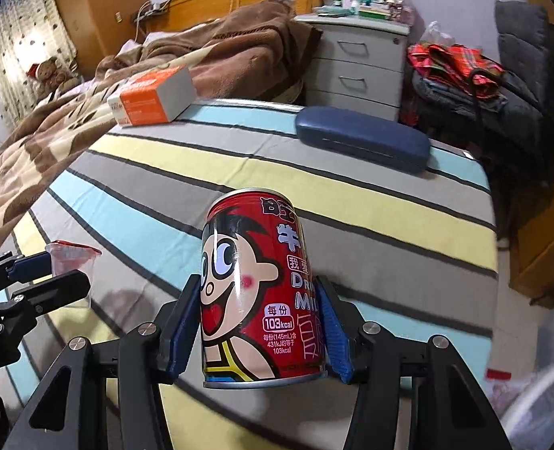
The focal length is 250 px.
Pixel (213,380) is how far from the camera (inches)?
3.0 in or so.
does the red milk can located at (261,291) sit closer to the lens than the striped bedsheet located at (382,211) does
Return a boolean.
true
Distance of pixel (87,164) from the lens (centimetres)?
Roughly 29.3 cm.
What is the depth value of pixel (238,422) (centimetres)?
Pixel (238,422) sits about 10.6 cm away.
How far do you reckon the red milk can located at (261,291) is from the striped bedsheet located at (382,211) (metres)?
Somewhere around 0.140 m.
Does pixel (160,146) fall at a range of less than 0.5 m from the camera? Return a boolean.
true
